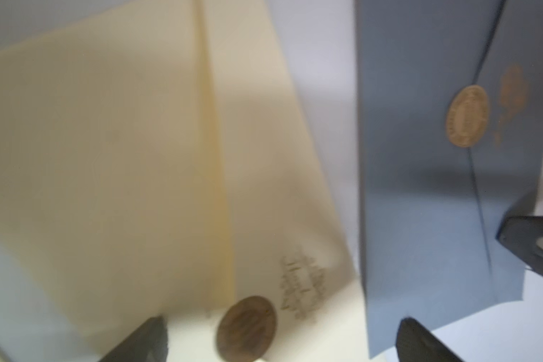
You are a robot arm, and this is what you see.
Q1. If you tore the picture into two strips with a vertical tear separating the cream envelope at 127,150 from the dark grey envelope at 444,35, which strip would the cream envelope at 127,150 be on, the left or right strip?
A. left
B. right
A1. A

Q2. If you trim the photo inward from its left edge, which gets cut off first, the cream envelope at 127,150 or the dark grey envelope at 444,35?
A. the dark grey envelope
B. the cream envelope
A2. B

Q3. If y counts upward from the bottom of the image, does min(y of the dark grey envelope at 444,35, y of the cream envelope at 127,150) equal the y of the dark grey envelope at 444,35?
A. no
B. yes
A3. A

